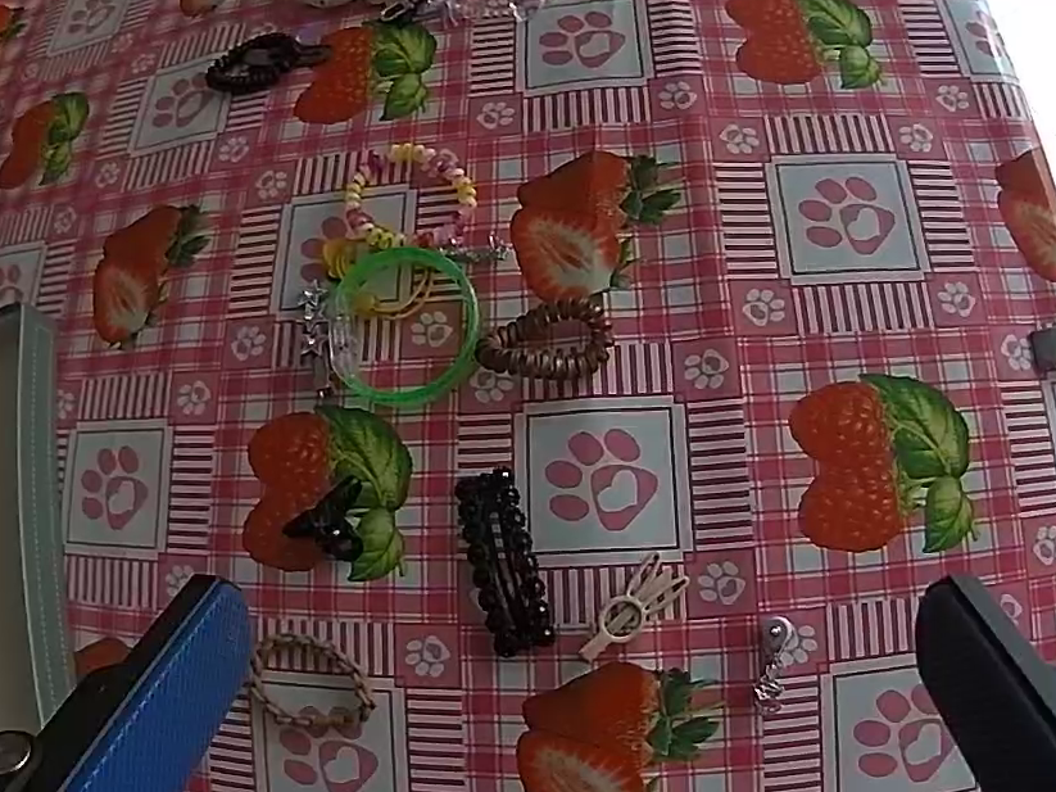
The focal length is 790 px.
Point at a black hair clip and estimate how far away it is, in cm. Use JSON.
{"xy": [489, 505], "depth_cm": 34.0}
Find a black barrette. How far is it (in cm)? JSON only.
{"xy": [254, 64], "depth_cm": 44.1}
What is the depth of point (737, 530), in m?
0.330
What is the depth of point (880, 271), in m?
0.363
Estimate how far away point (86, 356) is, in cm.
39.3
